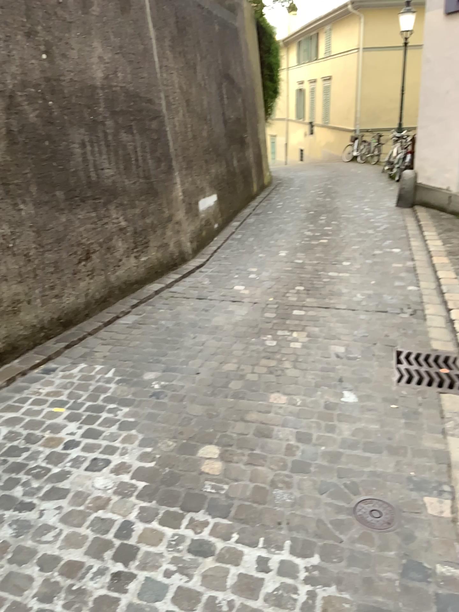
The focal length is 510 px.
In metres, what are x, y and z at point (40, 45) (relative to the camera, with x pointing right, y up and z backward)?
(-1.24, 1.69, -3.34)

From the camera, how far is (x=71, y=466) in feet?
7.33

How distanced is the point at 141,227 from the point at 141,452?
103 inches

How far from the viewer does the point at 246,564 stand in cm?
175

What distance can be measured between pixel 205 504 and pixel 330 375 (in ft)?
4.11

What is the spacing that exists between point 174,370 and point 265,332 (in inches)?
31.5

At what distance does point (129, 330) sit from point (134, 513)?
1.87 metres

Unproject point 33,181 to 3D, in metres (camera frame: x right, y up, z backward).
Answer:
(-1.27, 0.79, -3.30)

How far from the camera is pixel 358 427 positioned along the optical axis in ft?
8.17

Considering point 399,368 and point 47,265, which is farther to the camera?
point 47,265

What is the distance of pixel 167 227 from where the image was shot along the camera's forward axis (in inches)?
196

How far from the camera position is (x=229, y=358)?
323cm

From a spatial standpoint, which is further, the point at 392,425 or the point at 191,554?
the point at 392,425

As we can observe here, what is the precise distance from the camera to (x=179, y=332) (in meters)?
3.64

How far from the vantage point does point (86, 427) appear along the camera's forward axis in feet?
8.24

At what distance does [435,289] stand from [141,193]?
268 centimetres

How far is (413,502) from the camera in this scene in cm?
201

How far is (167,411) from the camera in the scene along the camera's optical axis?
265cm

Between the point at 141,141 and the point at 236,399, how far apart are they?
2735 millimetres

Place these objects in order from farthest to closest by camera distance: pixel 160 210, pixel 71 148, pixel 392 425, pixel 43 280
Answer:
1. pixel 160 210
2. pixel 71 148
3. pixel 43 280
4. pixel 392 425

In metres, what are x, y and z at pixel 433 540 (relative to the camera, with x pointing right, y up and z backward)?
(0.72, -0.84, -1.83)

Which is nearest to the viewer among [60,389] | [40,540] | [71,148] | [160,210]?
[40,540]

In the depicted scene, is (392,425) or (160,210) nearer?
(392,425)
